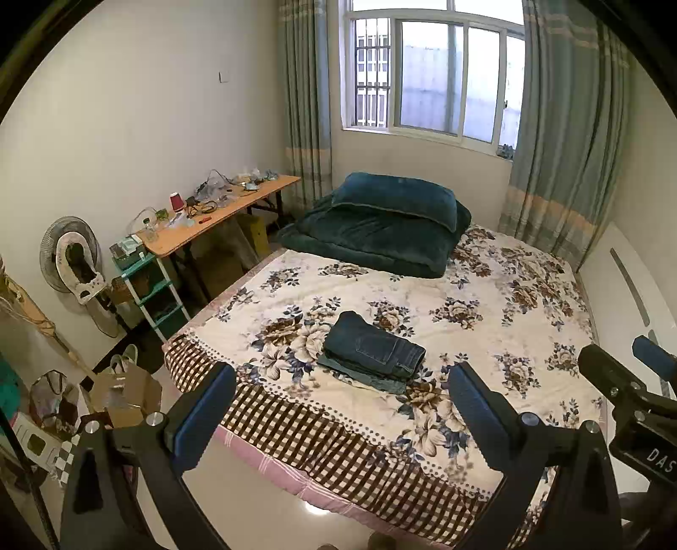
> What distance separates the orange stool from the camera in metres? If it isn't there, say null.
null
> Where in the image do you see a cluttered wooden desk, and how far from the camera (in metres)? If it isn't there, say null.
(220, 211), 1.36m
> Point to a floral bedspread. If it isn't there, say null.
(499, 338)
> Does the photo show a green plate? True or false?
False
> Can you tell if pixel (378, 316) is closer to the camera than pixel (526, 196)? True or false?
True
